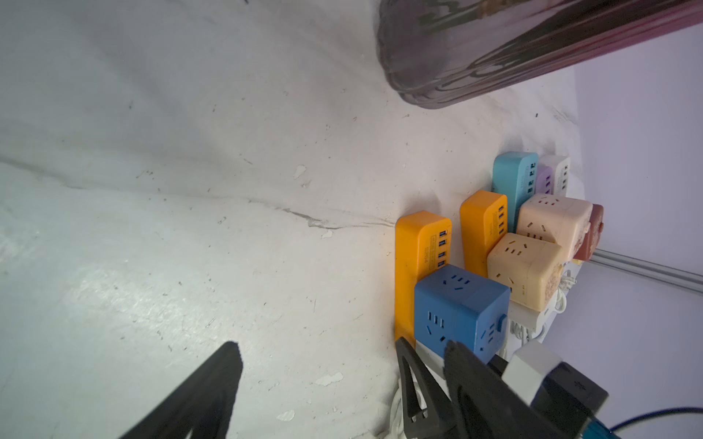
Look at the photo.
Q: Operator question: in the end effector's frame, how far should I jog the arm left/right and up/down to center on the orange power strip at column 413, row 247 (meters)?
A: 0.063 right, 0.042 down
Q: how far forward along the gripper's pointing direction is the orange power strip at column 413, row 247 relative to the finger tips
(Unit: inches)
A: 5.3
